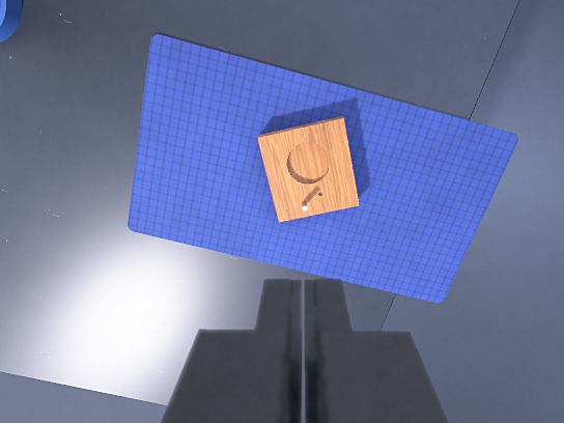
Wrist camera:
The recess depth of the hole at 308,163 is 0.5 cm.
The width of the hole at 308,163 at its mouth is 4.6 cm.
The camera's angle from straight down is 21 degrees.
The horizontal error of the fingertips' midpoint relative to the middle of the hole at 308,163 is 2.0 cm.
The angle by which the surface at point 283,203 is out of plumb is 90 degrees.
